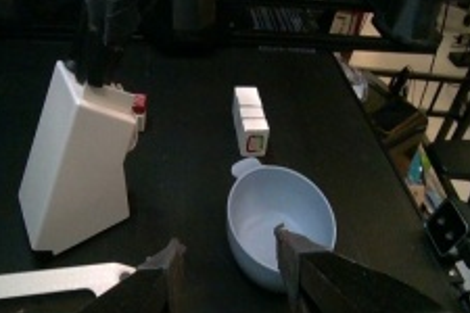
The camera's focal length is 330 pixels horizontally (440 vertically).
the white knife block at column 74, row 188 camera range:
333 millimeters
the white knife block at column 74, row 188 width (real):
102 millimeters
